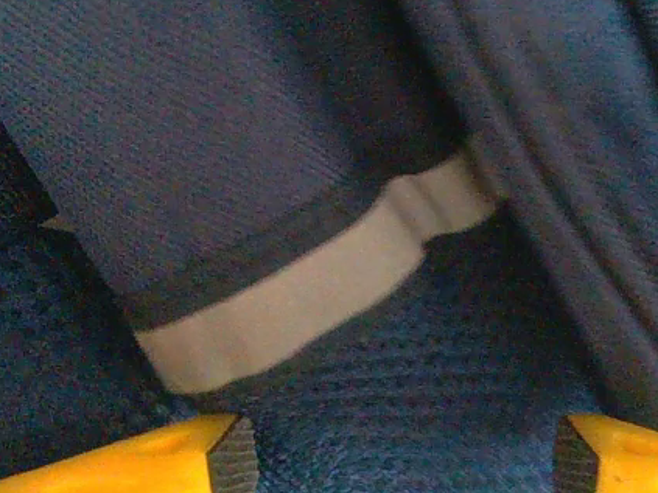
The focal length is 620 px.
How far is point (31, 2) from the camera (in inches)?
2.95

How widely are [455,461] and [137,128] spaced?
65 millimetres

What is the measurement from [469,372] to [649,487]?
0.101ft

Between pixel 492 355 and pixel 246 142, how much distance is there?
49 millimetres

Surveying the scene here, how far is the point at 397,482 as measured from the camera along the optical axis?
0.302ft

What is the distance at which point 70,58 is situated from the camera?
3.00 inches

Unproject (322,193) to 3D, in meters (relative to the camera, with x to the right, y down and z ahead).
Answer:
(-0.001, -0.007, 0.081)

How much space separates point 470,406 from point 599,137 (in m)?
0.044

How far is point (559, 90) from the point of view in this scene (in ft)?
0.252

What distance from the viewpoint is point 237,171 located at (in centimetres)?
8.0

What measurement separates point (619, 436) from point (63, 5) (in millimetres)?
88

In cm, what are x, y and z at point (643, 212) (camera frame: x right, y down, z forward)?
(4.5, -0.5, 8.3)

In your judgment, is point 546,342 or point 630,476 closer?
point 630,476

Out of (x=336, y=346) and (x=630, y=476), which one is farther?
(x=336, y=346)

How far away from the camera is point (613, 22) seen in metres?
0.076

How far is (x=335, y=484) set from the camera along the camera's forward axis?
0.093m

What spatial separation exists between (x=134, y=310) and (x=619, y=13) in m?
0.076

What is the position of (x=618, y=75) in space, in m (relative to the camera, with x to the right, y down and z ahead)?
(0.039, -0.023, 0.078)

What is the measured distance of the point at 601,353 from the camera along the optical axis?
9.4 cm

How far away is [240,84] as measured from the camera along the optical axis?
0.078 meters
